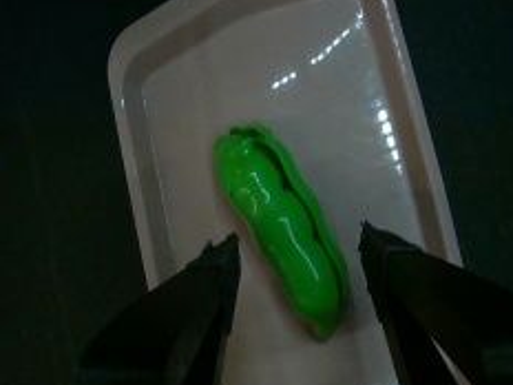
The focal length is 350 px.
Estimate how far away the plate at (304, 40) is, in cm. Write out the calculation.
Real size ≈ 15.2 cm
Opposite edges: (146, 270), (443, 191)
Size in pixels = √((443 - 146)² + (270 - 191)²) = 307 px
Depth = focal length · real size / size in pixels = 350 · 15.2 / 307 = 17.3 cm
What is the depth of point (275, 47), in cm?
18.7
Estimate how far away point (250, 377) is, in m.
0.177
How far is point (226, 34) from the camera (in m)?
0.189
